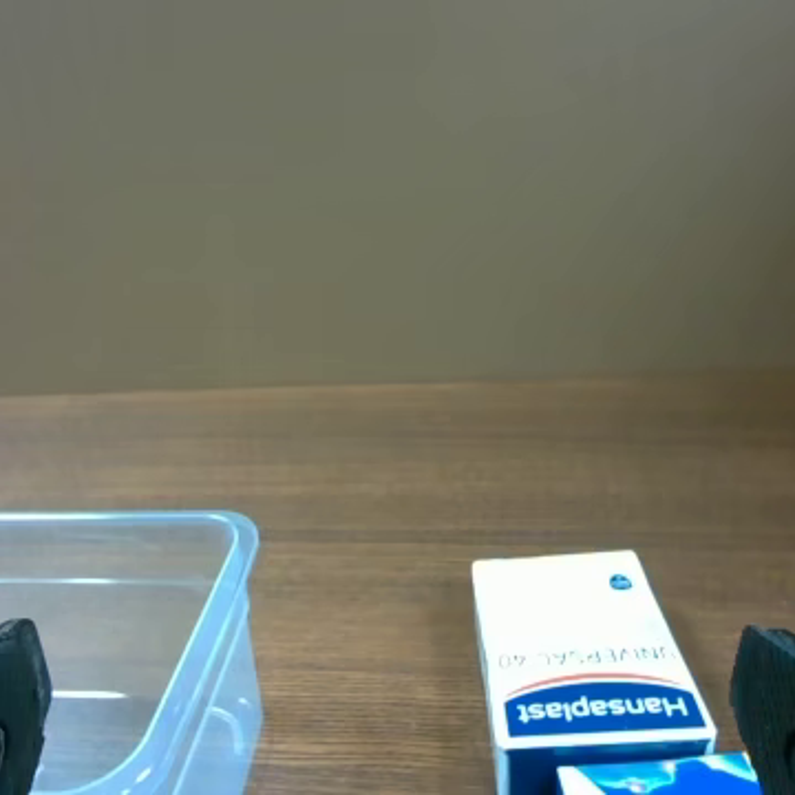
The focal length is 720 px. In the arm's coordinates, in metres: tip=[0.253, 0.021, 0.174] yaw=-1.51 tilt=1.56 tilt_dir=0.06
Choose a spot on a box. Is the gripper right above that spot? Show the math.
Box: at (588, 685)
Going straight down, the gripper lands: below the picture
Offset right in the picture ≈ 0.060 m
Offset up in the picture ≈ 0.134 m
Picture right, in the arm's axes = (cos(yaw), sin(yaw)) = (cos(-1.51), sin(-1.51)) = (0.061, -0.998)
Picture up, in the arm's axes = (-sin(yaw), cos(yaw)) = (0.998, 0.061)
Move = offset right × picture right + offset up × picture up = 0.060 × (0.061, -0.998) + 0.134 × (0.998, 0.061) = (0.137, -0.052) m
New position = tip + move = (0.253, 0.021) + (0.137, -0.052) = (0.390, -0.031) m
Length of the move = √(0.137² + (-0.052)²) = 0.147 m
Lined up (within 0.02 m)? 0.147 ≥ 0.02, so no
